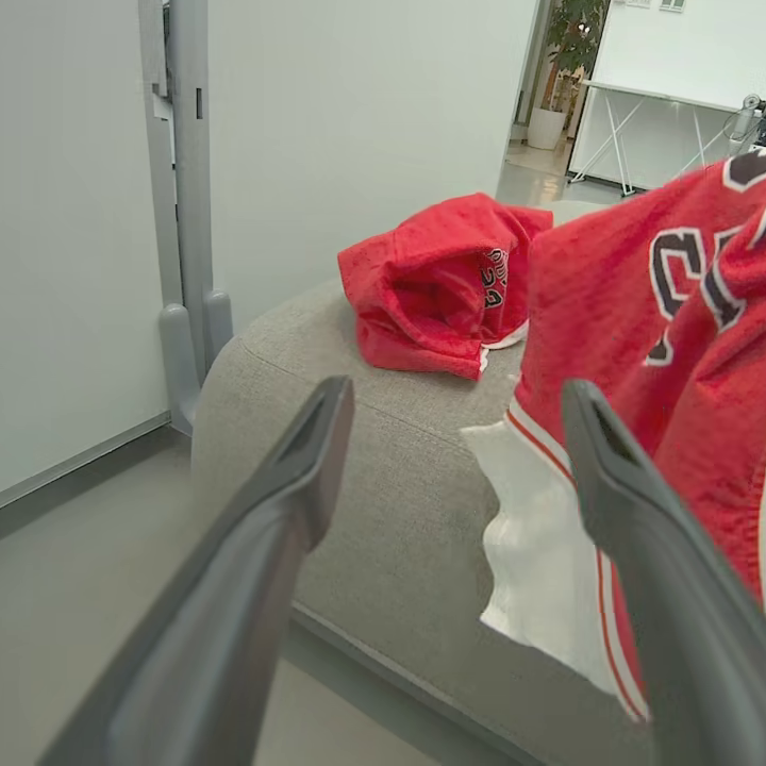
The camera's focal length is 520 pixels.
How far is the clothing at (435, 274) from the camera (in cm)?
39.9
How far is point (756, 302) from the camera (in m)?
0.167
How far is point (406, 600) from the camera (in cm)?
39.1
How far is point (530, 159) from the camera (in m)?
4.468
